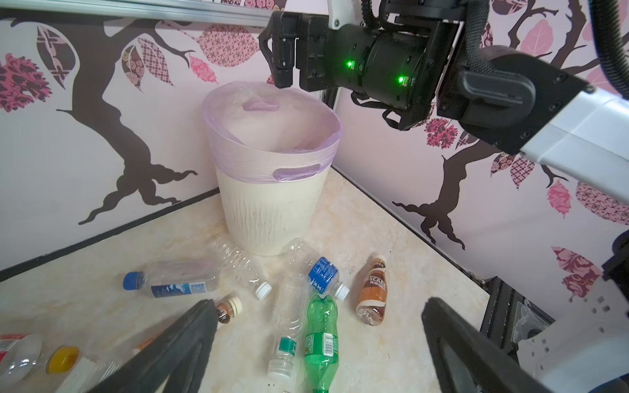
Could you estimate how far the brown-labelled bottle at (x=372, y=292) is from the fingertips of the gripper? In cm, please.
Approx. 42.8 centimeters
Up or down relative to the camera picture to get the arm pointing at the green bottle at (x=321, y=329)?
Down
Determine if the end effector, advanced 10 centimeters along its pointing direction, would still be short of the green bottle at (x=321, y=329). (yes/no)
Yes
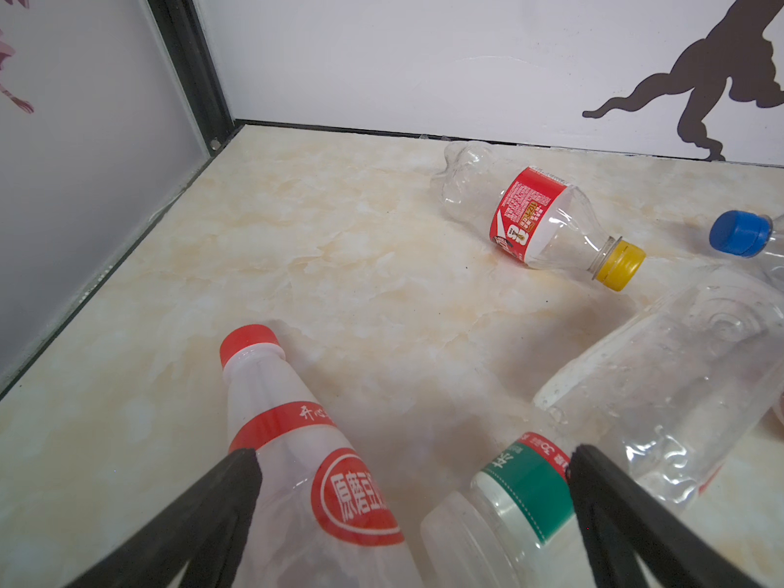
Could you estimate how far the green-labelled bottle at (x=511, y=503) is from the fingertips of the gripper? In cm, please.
Approx. 4.4 centimeters
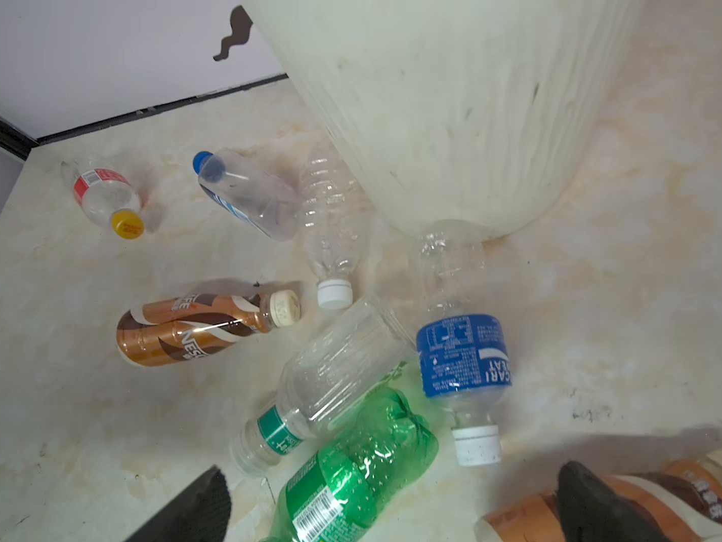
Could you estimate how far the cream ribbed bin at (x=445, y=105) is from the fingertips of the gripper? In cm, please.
Approx. 16.0 centimeters
